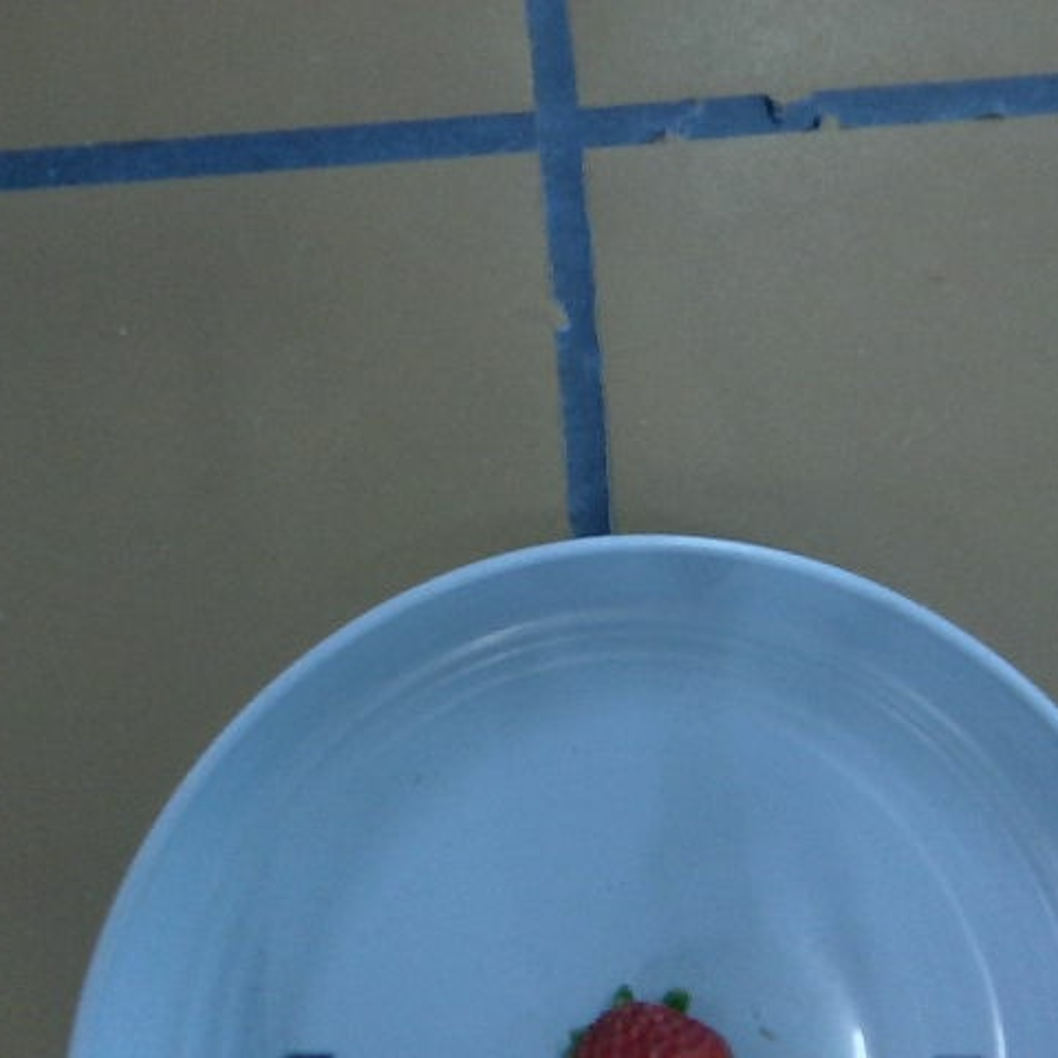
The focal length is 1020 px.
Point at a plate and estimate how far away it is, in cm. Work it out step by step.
Location: (713, 770)
Edges: (655, 538), (655, 992)
Apparent size = 992 - 538 = 454 px
True size: about 8.7 cm
Distance from the camera = focal length * true size / apparent size = 1020 * 8.7 / 454 = 19.5 cm
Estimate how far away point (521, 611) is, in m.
0.193
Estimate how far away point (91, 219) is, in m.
0.225
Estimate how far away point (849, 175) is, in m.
0.227
